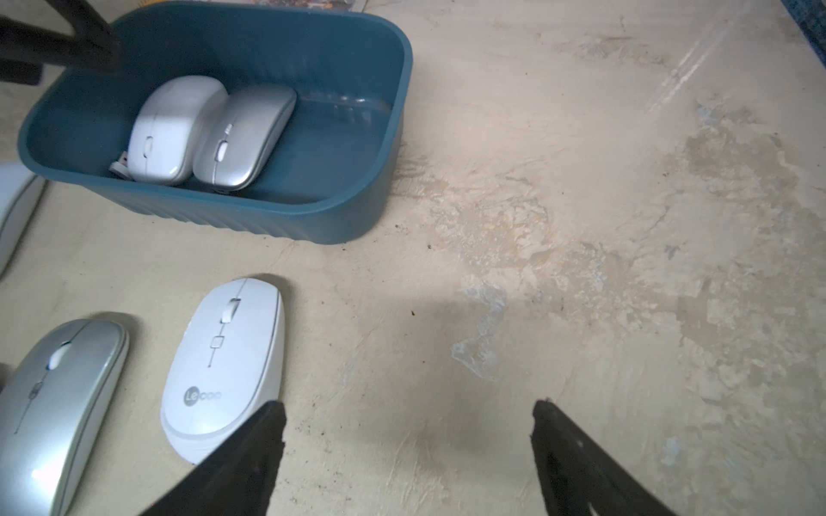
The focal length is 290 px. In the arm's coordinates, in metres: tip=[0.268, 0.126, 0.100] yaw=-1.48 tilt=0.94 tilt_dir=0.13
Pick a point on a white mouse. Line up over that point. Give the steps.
White mouse: pixel (225, 371)
Where the gripper would land: (416, 419)
Gap right in the image ≈ -0.106 m
Gap up in the image ≈ 0.022 m
Image right, in the arm's axes = (cos(yaw), sin(yaw)) = (cos(-1.48), sin(-1.48)) = (0.091, -0.996)
Image up, in the arm's axes = (-sin(yaw), cos(yaw)) = (0.996, 0.091)
Move = gap right · image right + gap up · image up = -0.106 · (0.091, -0.996) + 0.022 · (0.996, 0.091) = (0.012, 0.108) m
Target = tip + move = (0.268, 0.126) + (0.012, 0.108) = (0.280, 0.234) m
Length of the move = √(0.012² + 0.108²) = 0.109 m
Lined up before moving (within 0.02 m)? 0.109 ≥ 0.02, so no
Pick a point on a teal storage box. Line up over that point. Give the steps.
Teal storage box: pixel (342, 56)
Where the gripper would land: (416, 419)
Gap right in the image ≈ -0.058 m
Gap up in the image ≈ 0.239 m
Image right, in the arm's axes = (cos(yaw), sin(yaw)) = (cos(-1.48), sin(-1.48)) = (0.091, -0.996)
Image up, in the arm's axes = (-sin(yaw), cos(yaw)) = (0.996, 0.091)
Move = gap right · image right + gap up · image up = -0.058 · (0.091, -0.996) + 0.239 · (0.996, 0.091) = (0.233, 0.080) m
Target = tip + move = (0.268, 0.126) + (0.233, 0.080) = (0.501, 0.206) m
Length of the move = √(0.233² + 0.080²) = 0.246 m
Lined up before moving (within 0.02 m)? 0.246 ≥ 0.02, so no
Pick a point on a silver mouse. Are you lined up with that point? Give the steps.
Silver mouse: pixel (242, 136)
Where the gripper would land: (416, 419)
Gap right in the image ≈ -0.140 m
Gap up in the image ≈ 0.186 m
Image right, in the arm's axes = (cos(yaw), sin(yaw)) = (cos(-1.48), sin(-1.48)) = (0.091, -0.996)
Image up, in the arm's axes = (-sin(yaw), cos(yaw)) = (0.996, 0.091)
Move = gap right · image right + gap up · image up = -0.140 · (0.091, -0.996) + 0.186 · (0.996, 0.091) = (0.173, 0.156) m
Target = tip + move = (0.268, 0.126) + (0.173, 0.156) = (0.441, 0.282) m
Length of the move = √(0.173² + 0.156²) = 0.233 m
Lined up (within 0.02 m)? 0.233 ≥ 0.02, so no
